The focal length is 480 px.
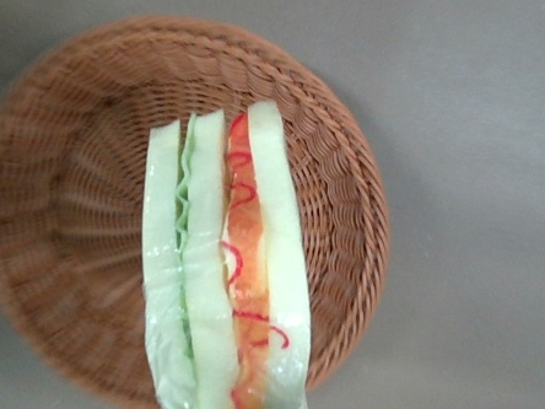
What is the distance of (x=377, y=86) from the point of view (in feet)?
1.135

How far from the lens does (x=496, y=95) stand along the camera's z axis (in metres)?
0.339

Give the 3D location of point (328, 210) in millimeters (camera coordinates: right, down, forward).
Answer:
(42, 5, 357)

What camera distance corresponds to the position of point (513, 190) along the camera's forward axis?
35.4 cm

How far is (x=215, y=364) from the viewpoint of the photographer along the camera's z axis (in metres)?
0.122

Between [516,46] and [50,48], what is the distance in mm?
339

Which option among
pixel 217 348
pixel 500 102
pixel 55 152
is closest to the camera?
pixel 217 348

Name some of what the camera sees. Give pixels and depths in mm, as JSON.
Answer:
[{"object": "basket", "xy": [59, 219], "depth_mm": 380}, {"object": "sandwich", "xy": [227, 280], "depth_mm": 129}]

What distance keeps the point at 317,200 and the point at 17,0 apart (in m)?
0.264

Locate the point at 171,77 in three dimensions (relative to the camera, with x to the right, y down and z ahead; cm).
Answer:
(-7.2, -9.0, 34.3)

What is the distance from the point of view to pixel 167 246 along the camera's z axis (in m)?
0.136

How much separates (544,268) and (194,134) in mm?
330

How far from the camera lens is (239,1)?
34.1cm

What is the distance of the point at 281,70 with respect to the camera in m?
0.301

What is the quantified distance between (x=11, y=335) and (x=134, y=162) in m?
0.205

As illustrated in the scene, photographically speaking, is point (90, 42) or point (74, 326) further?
point (74, 326)

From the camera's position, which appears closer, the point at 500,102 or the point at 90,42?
the point at 90,42

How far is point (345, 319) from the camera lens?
0.335m
